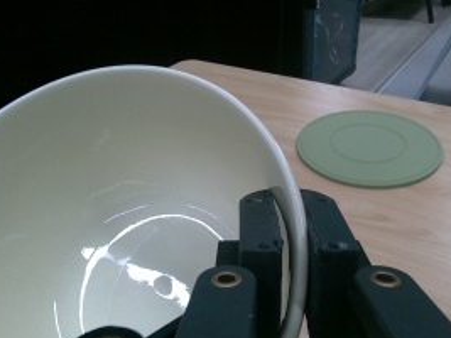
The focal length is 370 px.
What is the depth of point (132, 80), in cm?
13.5
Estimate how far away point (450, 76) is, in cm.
202.2
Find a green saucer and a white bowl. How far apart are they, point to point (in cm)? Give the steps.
Green saucer: pixel (370, 149), depth: about 40.9 cm
White bowl: pixel (65, 220), depth: about 16.2 cm
Offset across the image: about 22.3 cm
Depth offset = 40.9 - 16.2 = 24.7 cm
Straight-line distance = sqrt(offset across the image^2 + depth offset^2) = sqrt(22.3^2 + 24.7^2) = 33.3 cm
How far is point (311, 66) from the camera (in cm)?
165.3
